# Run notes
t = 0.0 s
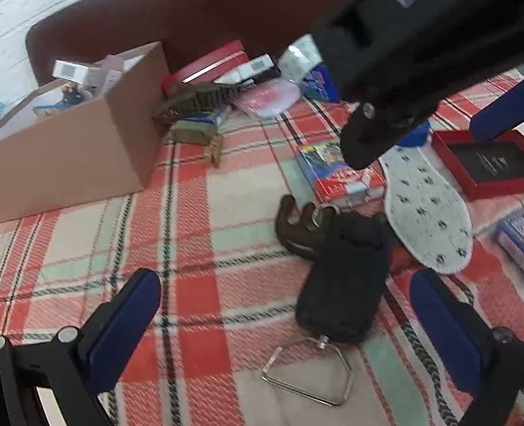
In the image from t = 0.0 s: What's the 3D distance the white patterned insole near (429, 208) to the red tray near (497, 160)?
119 mm
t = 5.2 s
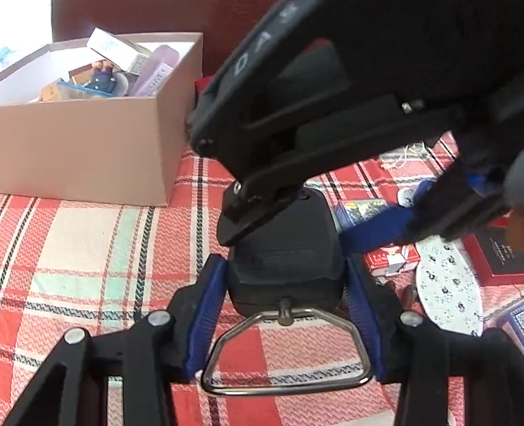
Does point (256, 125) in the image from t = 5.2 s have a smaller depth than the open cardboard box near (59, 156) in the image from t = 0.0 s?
yes
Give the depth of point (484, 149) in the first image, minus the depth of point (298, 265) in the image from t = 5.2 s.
133 mm
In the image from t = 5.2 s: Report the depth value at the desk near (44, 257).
225 mm
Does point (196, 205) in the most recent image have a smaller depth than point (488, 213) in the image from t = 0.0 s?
no
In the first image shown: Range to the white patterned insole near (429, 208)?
207 mm
